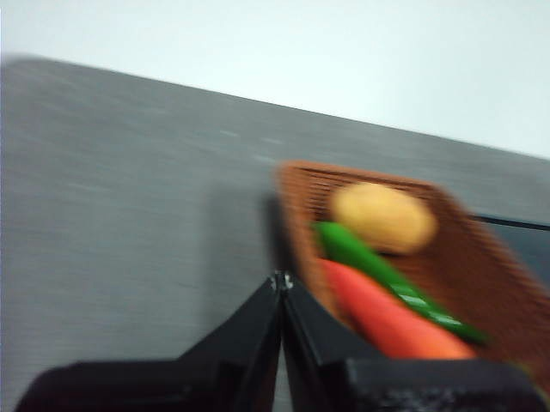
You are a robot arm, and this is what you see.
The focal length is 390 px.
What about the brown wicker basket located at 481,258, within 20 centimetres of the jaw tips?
No
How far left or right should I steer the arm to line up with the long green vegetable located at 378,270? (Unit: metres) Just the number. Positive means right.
0.077
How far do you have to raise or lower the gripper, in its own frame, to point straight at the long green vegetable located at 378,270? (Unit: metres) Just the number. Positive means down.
0.085
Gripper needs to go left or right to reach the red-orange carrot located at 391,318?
right
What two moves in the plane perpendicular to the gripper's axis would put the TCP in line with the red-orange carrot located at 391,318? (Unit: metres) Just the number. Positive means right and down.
(0.073, 0.090)
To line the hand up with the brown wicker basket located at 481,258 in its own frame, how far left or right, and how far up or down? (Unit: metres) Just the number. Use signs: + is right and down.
(0.175, 0.091)
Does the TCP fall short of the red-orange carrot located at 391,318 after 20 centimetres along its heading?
No
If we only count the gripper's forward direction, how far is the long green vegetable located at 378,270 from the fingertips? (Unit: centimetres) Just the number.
15.9
